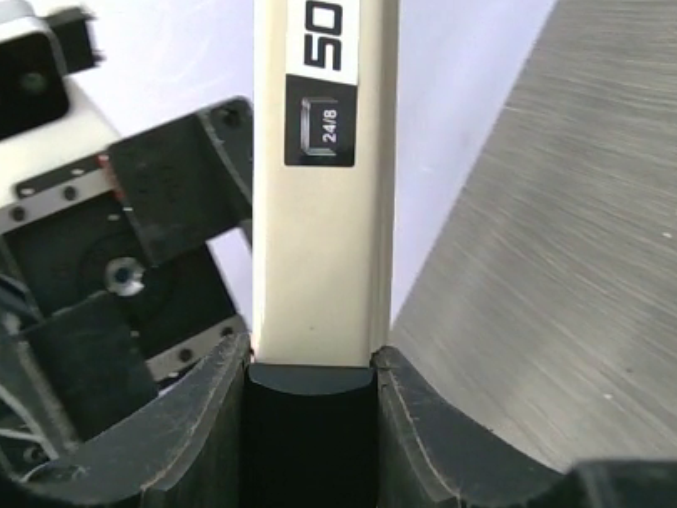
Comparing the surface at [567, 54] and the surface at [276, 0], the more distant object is the surface at [567, 54].
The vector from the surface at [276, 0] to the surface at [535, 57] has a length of 20.3 inches.
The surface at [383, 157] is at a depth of 4.9 inches.
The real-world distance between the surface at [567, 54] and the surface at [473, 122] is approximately 5.3 inches.
